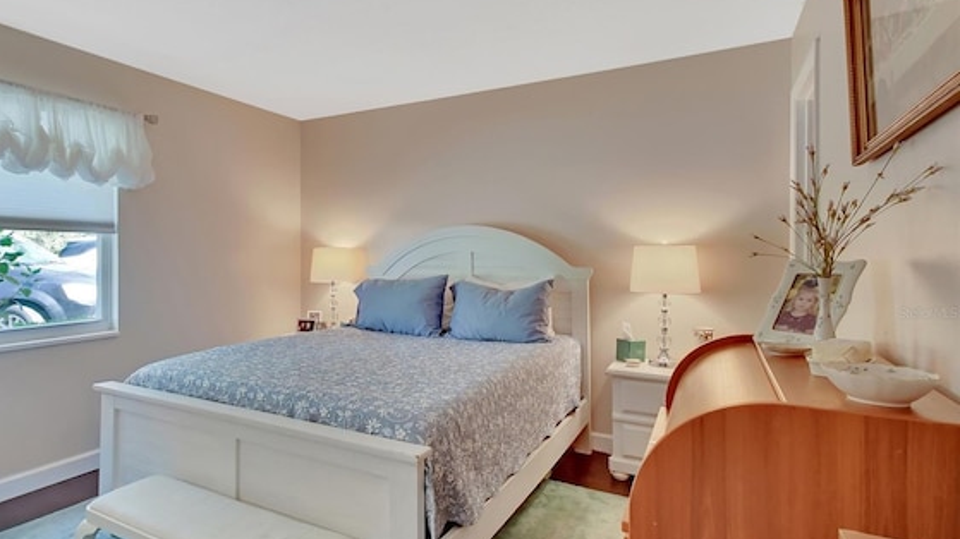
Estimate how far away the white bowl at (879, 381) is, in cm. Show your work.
Edge pixels: (821, 372), (938, 383)
Physical size ≈ 18.6 cm
Size in the image = √((938 − 821)² + (383 − 372)²) = 118 px
Focal length ≈ 540 px
Distance from the camera = focal length × physical size ÷ size in the image = 540 × 18.6 ÷ 118 = 85.1 cm
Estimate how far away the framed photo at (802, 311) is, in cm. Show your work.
Edge pixels: (755, 339), (866, 262)
Physical size ≈ 34.3 cm
Size in the image = √((866 − 755)² + (339 − 262)²) = 135 px
Distance from the camera = focal length × physical size ÷ size in the image = 540 × 34.3 ÷ 135 = 137.2 cm
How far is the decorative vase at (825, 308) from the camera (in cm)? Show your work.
Edge pixels: (825, 277), (825, 340)
Physical size ≈ 14.8 cm
Size in the image = 340 − 277 = 63 px
Distance from the camera = focal length × physical size ÷ size in the image = 540 × 14.8 ÷ 63 = 126.9 cm
